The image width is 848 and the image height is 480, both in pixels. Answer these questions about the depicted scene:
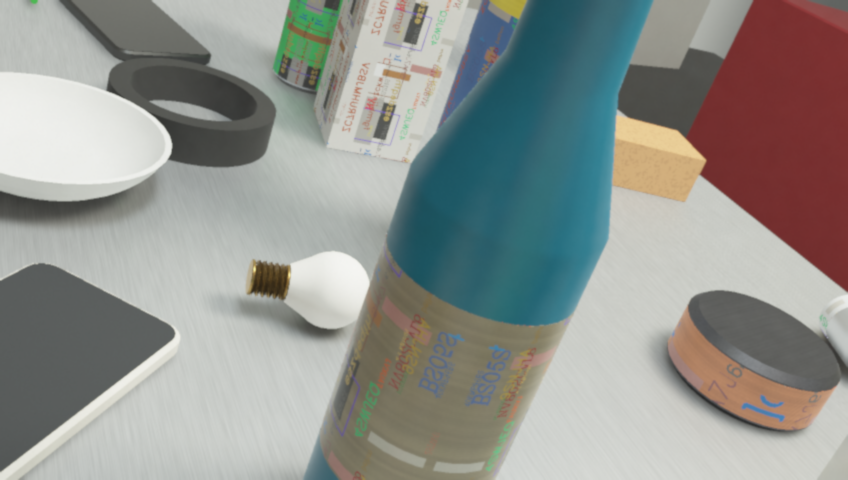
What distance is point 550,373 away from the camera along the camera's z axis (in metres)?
0.450

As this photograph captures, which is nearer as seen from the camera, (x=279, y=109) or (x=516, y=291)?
(x=516, y=291)

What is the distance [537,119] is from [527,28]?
0.92 inches

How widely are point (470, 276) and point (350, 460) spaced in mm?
77

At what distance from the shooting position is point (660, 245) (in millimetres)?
637

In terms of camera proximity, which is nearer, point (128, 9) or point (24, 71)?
point (24, 71)

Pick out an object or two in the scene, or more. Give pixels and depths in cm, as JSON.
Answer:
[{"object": "bulb", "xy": [313, 287], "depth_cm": 40.2}]

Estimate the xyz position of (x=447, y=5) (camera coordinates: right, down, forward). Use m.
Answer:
(0.015, -0.146, 0.568)

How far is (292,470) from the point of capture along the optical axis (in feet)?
1.105

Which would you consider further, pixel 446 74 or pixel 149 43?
pixel 446 74

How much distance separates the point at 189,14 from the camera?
2.450 ft

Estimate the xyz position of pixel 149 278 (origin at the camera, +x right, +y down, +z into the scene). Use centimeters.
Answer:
(-12.4, 1.7, 41.2)

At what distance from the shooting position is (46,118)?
1.617 feet

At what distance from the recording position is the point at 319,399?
377mm

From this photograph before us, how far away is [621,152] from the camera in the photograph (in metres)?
0.698

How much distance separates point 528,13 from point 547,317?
0.265ft

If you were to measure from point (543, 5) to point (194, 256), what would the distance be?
26.3cm

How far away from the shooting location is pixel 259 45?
0.735 m
